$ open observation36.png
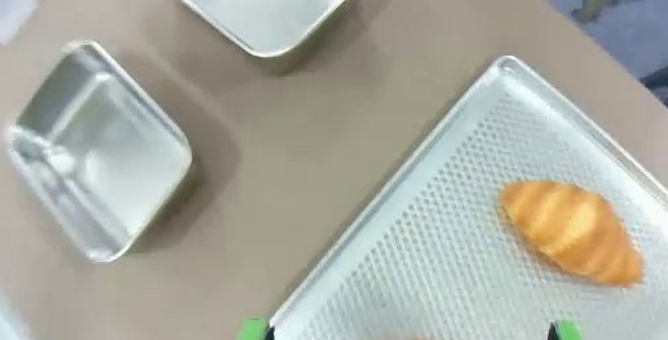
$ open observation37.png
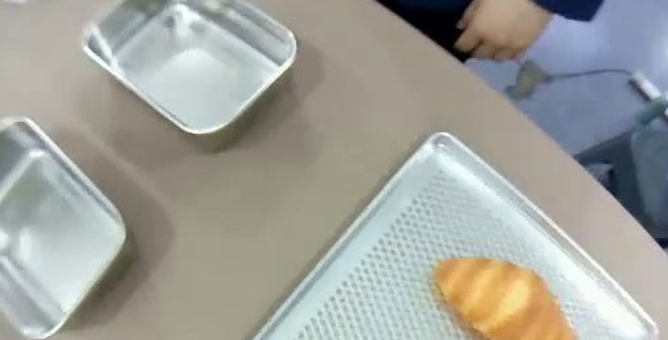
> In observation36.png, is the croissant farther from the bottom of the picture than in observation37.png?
yes
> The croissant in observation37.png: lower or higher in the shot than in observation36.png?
lower
